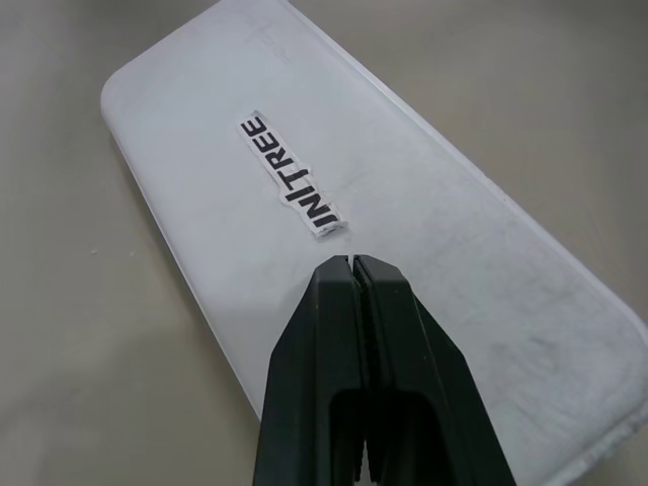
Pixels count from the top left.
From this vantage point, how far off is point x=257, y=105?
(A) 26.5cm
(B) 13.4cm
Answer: B
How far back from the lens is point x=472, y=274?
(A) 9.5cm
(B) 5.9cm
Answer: A
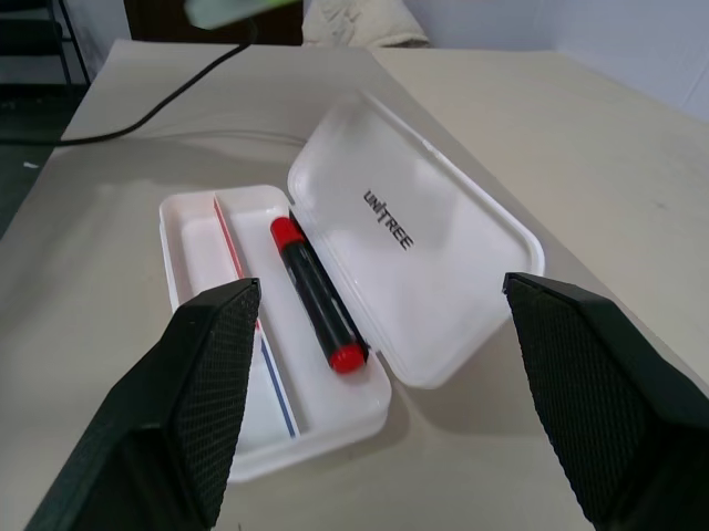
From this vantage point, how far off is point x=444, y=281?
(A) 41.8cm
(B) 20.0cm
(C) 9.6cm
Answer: B
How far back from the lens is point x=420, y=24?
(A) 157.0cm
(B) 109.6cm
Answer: B
